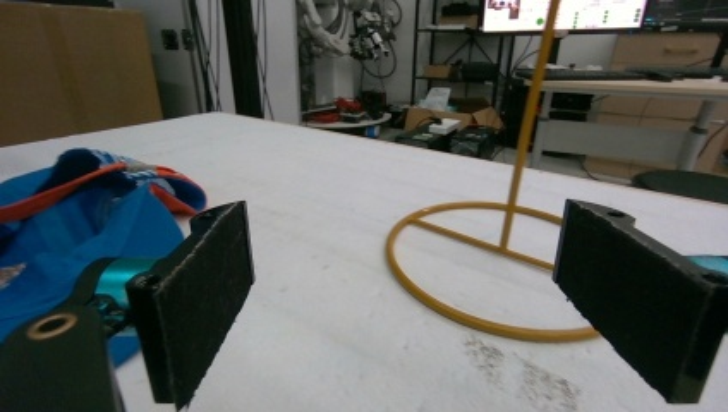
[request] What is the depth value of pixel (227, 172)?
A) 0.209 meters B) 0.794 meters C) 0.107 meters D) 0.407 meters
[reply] D)
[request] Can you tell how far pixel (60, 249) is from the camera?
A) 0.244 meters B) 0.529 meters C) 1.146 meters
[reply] A)
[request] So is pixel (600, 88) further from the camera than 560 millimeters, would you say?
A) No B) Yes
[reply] B)
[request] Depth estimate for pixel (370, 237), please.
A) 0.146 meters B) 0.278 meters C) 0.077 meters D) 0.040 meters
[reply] B)
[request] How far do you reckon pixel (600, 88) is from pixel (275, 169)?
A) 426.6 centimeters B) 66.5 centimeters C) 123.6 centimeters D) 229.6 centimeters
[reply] C)
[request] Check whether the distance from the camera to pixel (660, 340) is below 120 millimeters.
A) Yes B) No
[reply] A)
